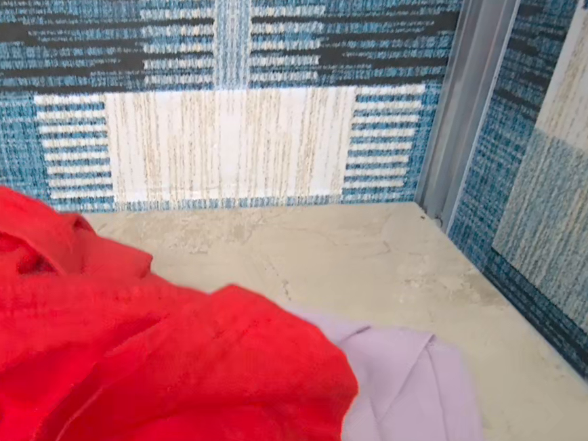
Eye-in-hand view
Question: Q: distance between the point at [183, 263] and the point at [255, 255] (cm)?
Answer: 6.4

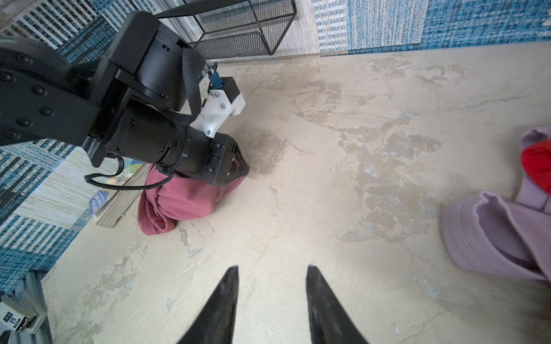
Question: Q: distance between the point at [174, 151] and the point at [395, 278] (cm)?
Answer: 26.8

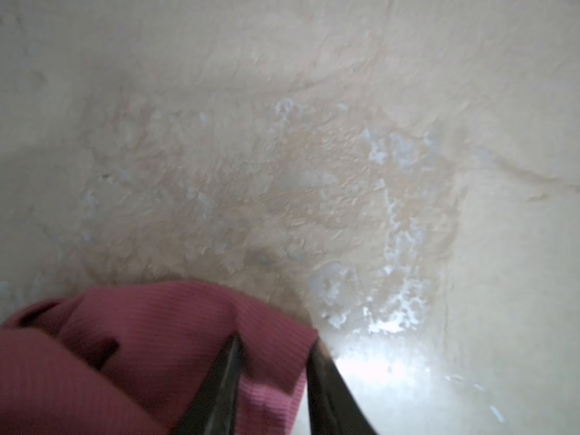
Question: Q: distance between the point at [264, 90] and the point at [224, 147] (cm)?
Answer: 2.4

